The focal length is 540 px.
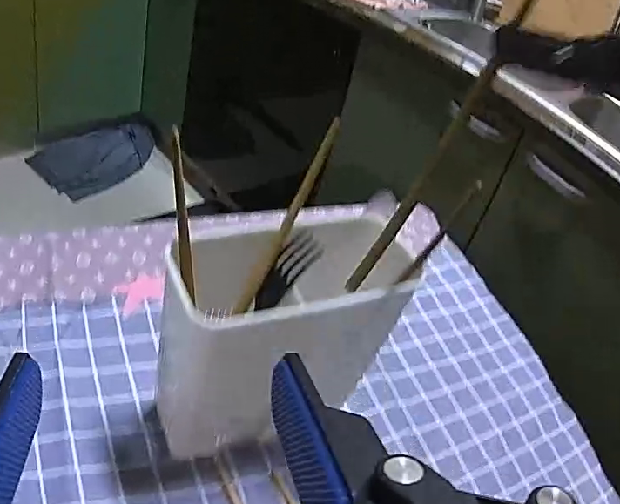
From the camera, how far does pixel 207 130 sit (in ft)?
5.295

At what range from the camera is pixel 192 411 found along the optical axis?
0.990 ft

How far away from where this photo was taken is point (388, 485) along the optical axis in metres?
0.084

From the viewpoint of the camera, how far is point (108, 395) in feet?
1.204

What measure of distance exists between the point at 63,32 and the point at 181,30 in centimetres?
38.5

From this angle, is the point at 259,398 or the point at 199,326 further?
the point at 259,398

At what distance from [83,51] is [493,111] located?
1.323 meters

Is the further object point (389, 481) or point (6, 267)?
point (6, 267)

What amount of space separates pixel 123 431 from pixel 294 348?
0.155 meters

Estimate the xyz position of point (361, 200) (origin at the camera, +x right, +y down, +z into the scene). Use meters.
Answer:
(0.122, -0.116, 1.232)

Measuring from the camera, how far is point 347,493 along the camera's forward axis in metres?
0.084

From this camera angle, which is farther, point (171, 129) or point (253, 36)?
point (171, 129)

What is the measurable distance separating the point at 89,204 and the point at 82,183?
106 millimetres

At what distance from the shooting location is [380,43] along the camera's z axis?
3.389ft

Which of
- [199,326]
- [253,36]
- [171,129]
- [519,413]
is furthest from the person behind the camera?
[171,129]

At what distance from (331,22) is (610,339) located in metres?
0.850

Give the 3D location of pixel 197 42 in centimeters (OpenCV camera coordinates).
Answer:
(-31.3, -62.8, 149.2)

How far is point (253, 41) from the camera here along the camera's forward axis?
4.293 ft

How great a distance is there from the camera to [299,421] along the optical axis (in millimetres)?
107

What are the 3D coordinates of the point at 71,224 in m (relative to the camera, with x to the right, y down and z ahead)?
(-0.717, -0.084, 1.508)

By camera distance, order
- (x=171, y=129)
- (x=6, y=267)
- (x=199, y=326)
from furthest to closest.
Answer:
(x=171, y=129)
(x=6, y=267)
(x=199, y=326)

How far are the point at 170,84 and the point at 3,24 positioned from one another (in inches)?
23.07

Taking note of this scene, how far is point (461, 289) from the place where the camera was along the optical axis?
1.884ft
